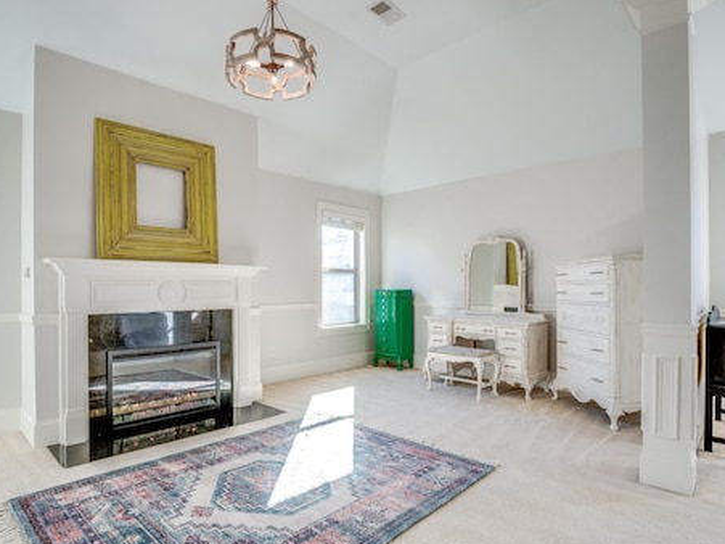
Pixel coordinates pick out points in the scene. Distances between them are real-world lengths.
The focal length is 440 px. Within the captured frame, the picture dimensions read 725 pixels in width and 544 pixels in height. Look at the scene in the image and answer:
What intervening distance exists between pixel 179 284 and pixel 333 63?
2505 millimetres

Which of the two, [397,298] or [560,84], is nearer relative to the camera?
[560,84]

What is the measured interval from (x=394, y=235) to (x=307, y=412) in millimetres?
3221

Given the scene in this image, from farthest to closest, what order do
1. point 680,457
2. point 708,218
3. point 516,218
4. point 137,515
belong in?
1. point 516,218
2. point 708,218
3. point 680,457
4. point 137,515

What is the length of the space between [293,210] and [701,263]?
13.0 feet

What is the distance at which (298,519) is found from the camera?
215 cm

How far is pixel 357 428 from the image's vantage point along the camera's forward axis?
138 inches

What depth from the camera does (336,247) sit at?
610 centimetres

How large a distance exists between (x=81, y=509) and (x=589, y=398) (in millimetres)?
3921

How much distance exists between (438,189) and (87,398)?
15.1ft

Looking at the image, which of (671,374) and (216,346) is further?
(216,346)

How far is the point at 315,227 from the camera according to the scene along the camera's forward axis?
568cm

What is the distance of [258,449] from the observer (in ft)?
9.97

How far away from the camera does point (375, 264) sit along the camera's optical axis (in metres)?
6.47

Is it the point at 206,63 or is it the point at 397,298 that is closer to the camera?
the point at 206,63

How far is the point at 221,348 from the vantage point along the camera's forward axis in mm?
4018

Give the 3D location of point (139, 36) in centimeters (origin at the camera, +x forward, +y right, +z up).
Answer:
(335, -169, 177)

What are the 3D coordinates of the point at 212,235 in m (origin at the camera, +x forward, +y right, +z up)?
(3.97, -1.36, 0.32)

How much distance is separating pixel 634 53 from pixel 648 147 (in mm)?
1621

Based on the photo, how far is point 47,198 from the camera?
311cm

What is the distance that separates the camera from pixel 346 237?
6.24 metres

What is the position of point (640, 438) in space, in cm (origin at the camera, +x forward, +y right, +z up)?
(347, 211, -128)

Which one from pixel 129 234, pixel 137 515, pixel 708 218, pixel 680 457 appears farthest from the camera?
pixel 708 218
